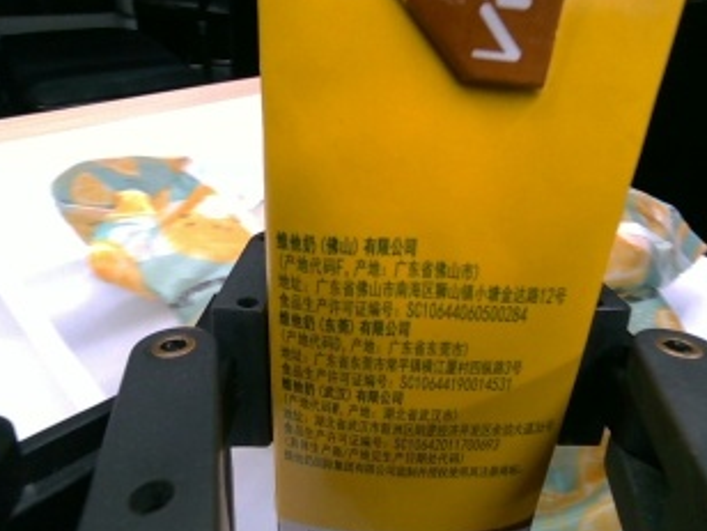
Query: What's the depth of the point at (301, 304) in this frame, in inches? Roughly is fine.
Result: It's roughly 3 in from the lens.
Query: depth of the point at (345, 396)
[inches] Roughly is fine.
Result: That's 3 in.
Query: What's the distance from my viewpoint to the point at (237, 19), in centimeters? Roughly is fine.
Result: About 144 cm from the camera.
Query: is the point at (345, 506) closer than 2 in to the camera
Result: no
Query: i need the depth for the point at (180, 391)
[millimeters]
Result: I'd say 63 mm.
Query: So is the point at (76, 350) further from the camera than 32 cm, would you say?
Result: no
